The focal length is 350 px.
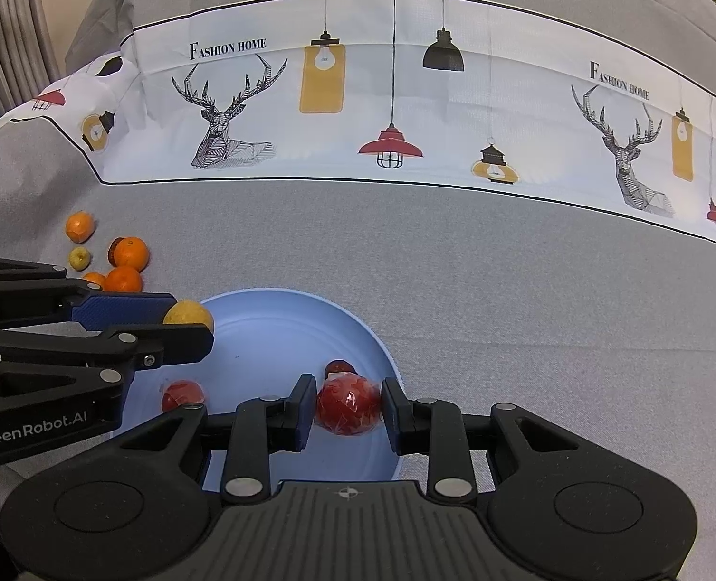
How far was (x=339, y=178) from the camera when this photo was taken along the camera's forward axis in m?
0.41

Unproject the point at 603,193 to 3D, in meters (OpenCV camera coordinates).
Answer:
(0.345, -0.138, 0.401)

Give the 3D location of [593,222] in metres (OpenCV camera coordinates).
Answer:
(0.290, -0.085, 0.364)

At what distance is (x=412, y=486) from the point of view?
57 millimetres

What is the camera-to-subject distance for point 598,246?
33.6 centimetres

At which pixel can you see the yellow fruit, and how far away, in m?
(189, 312), 0.160 m

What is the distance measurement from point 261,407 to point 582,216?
431mm

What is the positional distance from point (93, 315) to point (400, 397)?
13.9 centimetres

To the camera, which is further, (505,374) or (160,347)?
(505,374)

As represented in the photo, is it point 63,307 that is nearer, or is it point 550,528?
point 550,528

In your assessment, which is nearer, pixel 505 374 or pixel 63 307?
pixel 63 307

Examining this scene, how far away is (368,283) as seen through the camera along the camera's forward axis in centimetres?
30.4

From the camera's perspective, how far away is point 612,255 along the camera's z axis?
0.33m

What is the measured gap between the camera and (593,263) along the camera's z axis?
319 millimetres

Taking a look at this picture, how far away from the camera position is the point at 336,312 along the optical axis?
0.25 m

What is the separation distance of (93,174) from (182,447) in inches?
20.67

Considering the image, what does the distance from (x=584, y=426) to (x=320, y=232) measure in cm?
29.1

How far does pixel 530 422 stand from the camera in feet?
0.26
